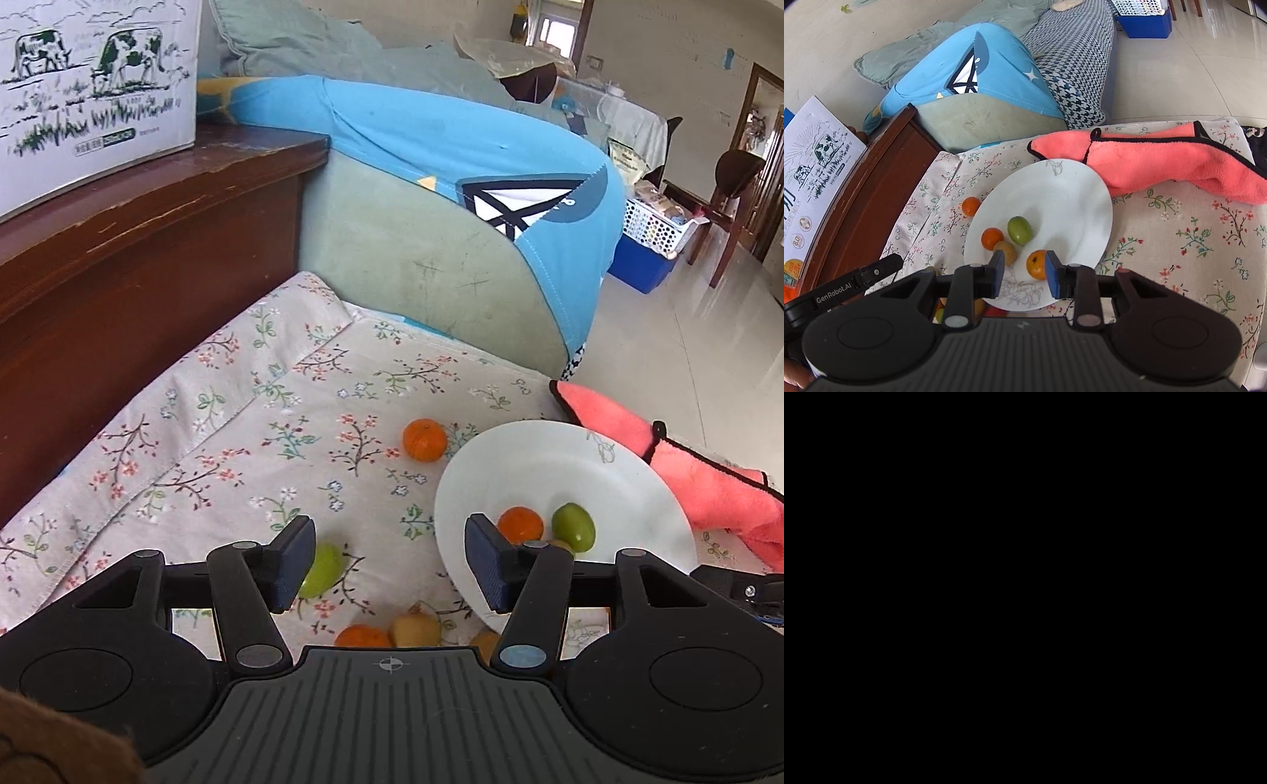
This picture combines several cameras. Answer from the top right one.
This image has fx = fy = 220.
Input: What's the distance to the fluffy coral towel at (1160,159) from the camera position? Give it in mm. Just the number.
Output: 195
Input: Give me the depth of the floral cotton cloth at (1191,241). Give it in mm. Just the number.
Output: 171
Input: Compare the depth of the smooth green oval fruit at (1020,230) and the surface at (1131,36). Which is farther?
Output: surface at (1131,36)
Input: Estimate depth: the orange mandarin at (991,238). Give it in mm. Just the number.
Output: 269
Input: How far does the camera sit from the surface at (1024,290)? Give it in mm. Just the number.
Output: 224
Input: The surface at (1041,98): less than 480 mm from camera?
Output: Yes.
